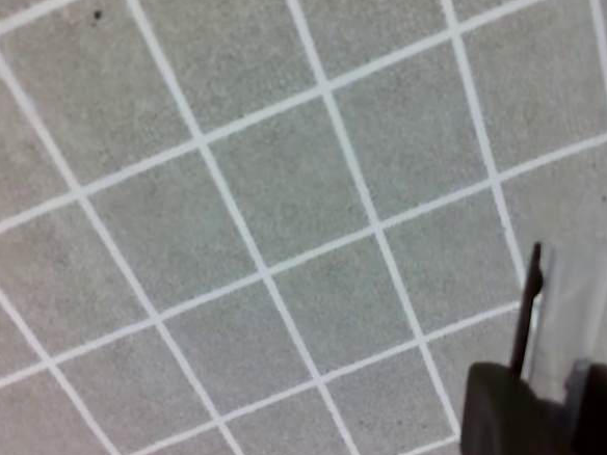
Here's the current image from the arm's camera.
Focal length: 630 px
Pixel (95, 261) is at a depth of 19.5 cm.
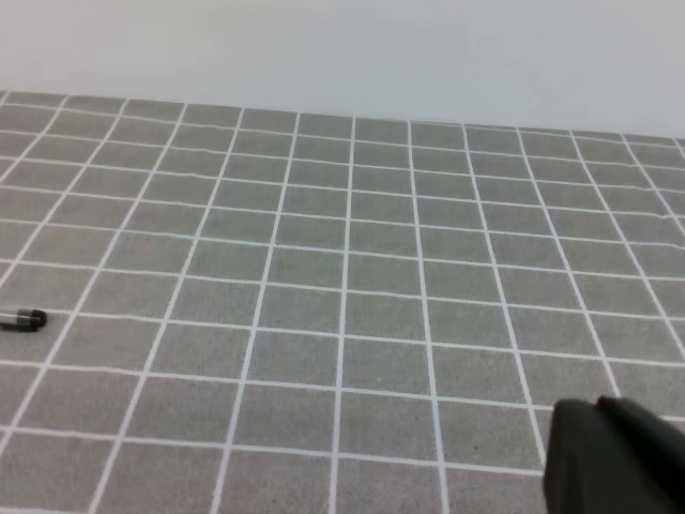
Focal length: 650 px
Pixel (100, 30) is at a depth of 51.8 cm.
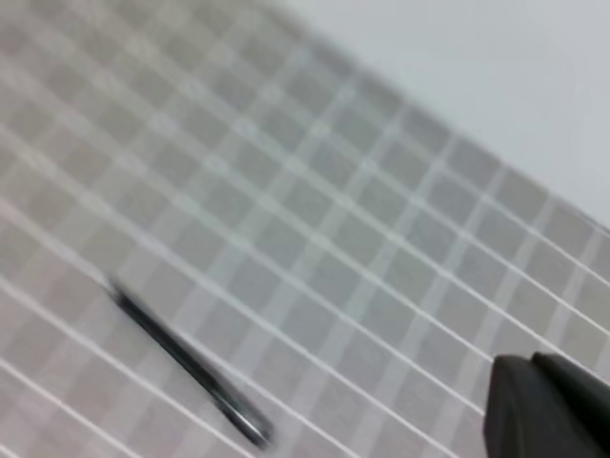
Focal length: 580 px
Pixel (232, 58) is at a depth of 45.9 cm.
